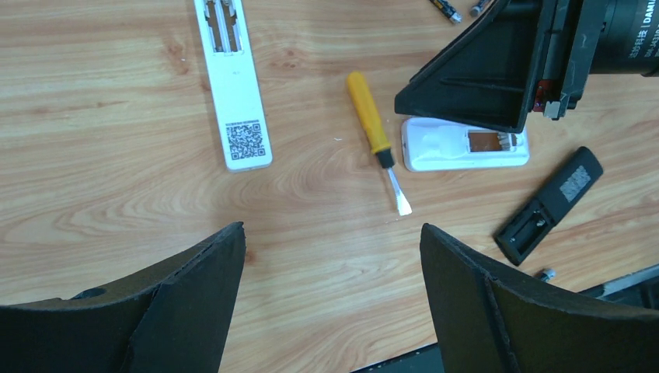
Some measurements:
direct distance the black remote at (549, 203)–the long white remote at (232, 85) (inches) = 12.5
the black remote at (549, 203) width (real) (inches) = 1.6
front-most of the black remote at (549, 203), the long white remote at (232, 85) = long white remote
